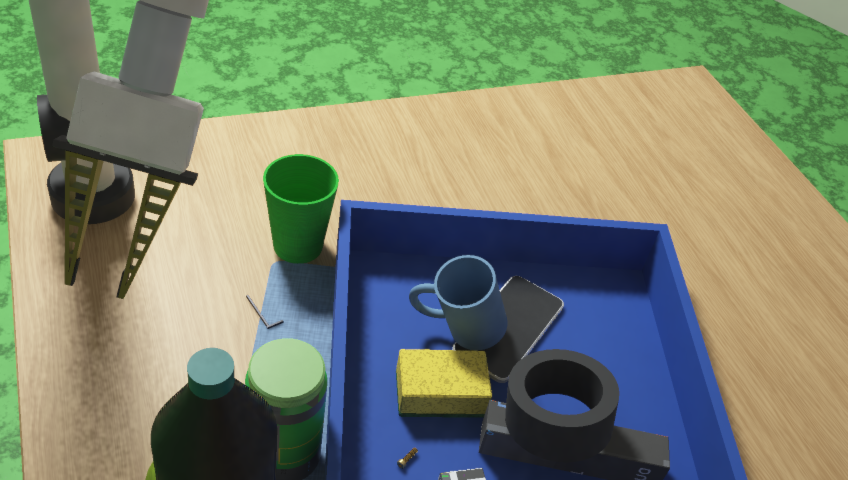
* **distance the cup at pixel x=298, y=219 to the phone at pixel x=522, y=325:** 0.285 metres.
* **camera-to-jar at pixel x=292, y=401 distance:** 0.768 metres.
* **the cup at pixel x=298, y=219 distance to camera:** 1.005 metres.
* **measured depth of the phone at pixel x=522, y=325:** 1.036 metres.
